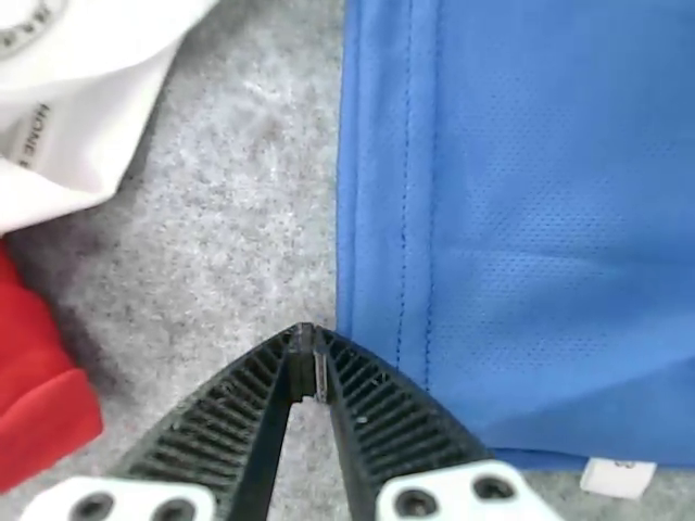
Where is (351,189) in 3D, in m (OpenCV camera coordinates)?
(0.004, -0.017, 0.125)

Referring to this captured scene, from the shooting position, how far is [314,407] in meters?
0.131

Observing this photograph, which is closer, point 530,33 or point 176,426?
point 176,426

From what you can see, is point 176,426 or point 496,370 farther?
point 496,370

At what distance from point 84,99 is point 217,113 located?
0.099 ft

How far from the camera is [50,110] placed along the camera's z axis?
112mm

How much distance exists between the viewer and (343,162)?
0.125 m

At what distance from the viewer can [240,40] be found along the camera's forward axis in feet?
0.406

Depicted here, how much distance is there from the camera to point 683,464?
12.3 cm

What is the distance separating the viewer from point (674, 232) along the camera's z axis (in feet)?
0.390

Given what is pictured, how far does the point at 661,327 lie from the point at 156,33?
13.6 cm

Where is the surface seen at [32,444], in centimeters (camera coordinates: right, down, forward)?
(-6.3, 3.9, 10.3)

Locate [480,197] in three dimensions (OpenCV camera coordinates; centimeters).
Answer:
(3.6, -1.5, 12.2)

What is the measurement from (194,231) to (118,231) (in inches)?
0.80

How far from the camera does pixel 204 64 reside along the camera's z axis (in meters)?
0.125

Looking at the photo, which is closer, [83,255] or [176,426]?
[176,426]

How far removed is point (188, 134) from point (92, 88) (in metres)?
0.023

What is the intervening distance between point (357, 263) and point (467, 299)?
0.094 feet

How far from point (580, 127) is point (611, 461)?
0.083 metres

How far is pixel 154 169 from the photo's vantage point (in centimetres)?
12.8

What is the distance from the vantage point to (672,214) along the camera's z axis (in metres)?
0.119
